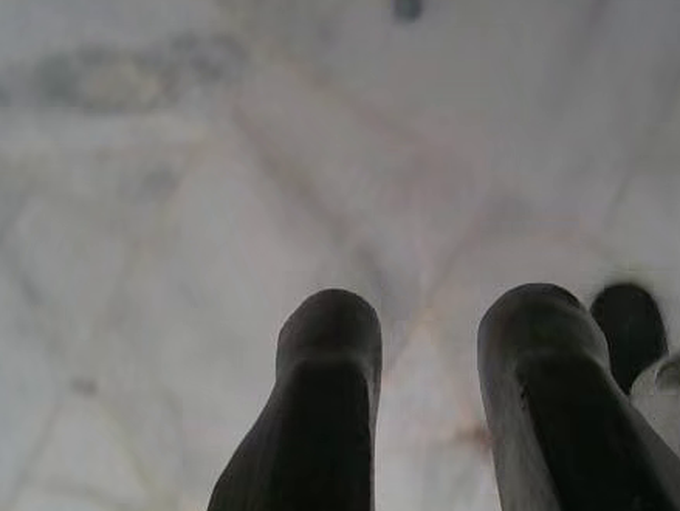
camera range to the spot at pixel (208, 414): 67.8 cm
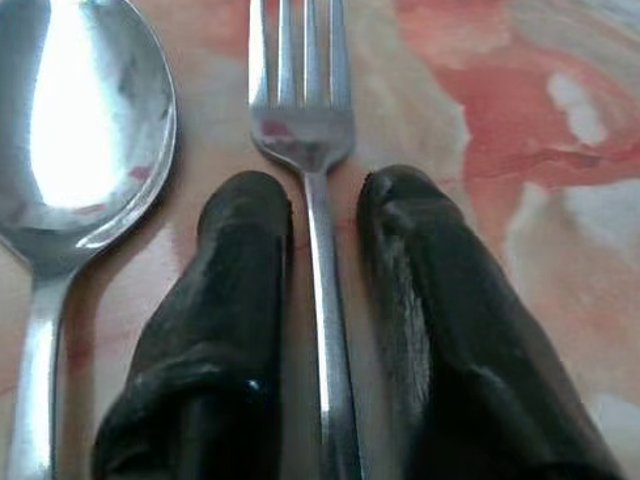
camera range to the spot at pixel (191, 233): 10.1 cm
